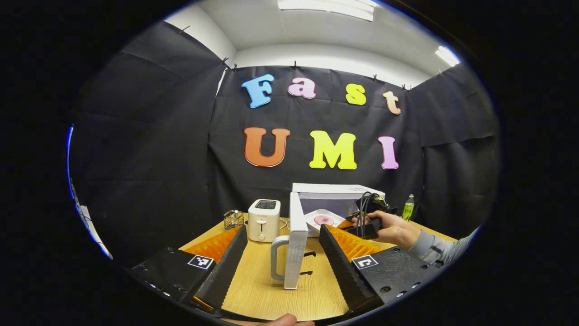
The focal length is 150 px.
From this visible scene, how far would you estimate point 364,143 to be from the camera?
3.035ft

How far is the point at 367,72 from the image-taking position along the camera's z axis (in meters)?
0.968

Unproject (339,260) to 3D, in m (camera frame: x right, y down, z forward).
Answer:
(0.039, 0.079, 0.079)

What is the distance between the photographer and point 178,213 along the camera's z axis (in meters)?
0.643

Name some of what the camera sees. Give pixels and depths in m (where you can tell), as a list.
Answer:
- white toaster (263, 219): 0.476 m
- small wire basket (233, 219)
- white microwave (333, 192): 0.527 m
- plate (321, 219)
- green bottle (408, 207)

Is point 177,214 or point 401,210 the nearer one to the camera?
point 177,214

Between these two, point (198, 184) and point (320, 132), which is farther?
point (320, 132)

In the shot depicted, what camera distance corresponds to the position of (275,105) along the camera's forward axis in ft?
3.089

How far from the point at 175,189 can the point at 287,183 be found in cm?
71.0

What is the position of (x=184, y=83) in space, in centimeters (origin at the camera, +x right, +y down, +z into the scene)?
(-65.7, -59.8, 59.9)

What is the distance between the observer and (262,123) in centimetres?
93.4

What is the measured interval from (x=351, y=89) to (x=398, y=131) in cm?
55.3

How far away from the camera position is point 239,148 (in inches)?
36.02

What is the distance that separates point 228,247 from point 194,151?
2.916 feet

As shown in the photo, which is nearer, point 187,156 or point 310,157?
point 187,156

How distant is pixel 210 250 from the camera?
8.3 cm

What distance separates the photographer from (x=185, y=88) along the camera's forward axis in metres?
0.618

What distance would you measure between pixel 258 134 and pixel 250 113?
18.7 centimetres
